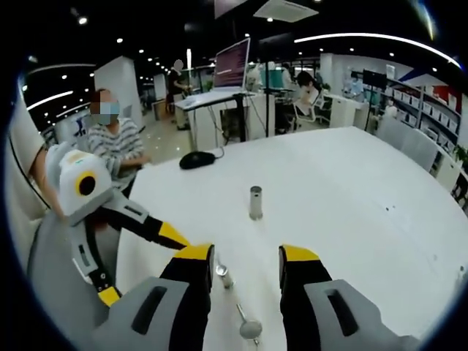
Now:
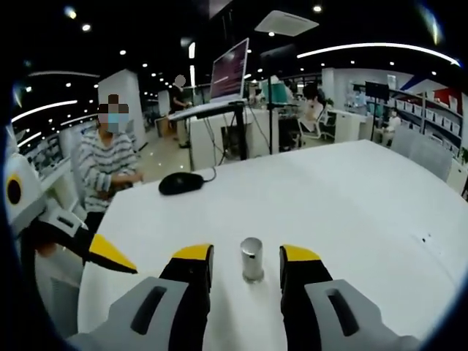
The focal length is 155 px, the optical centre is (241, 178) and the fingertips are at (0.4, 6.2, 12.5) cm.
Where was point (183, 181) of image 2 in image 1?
[199, 158]
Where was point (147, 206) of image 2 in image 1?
[169, 181]
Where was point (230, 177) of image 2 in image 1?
[236, 155]
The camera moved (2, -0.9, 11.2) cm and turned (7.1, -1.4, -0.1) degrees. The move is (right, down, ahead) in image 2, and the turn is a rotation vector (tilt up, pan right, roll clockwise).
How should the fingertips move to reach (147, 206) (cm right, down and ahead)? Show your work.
Same point in image 1: (169, 181)
Lens distortion: too large to triangulate
Depth ≈ 28.9 cm
Right of the camera ≈ -20.6 cm
Down from the camera ≈ 6.1 cm
Offset = (right, down, depth) - fingertips = (-20.6, 6.1, 28.9) - (0.4, 6.2, 12.5) = (-21.0, -0.1, 16.4) cm
Is that point where the fingertips would close? no
